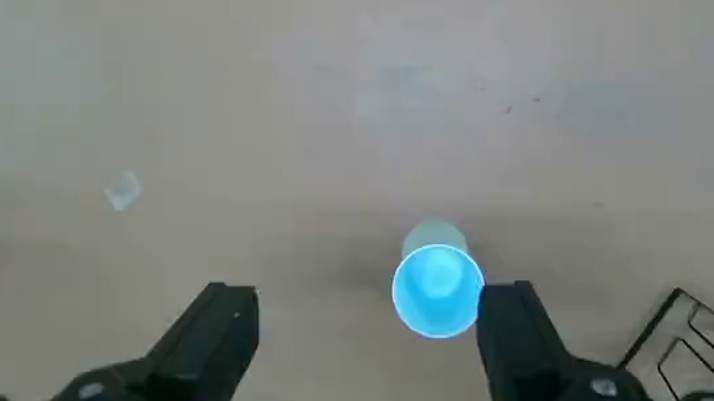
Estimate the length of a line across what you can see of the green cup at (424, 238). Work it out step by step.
Real size ≈ 6.7 cm
Edge pixels: (403, 240), (463, 235)
Size in the image = √((463 − 403)² + (240 − 235)²) = 60 px
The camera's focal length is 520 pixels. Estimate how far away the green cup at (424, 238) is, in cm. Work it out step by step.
Depth = focal length × real size / size in the image = 520 × 6.7 / 60 = 58.1 cm
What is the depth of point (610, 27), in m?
0.58
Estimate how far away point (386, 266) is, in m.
0.59
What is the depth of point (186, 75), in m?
0.60
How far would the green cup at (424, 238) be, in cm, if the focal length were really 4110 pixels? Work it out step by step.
Depth = focal length × real size / size in the image = 4110 × 6.7 / 60 = 458.9 cm
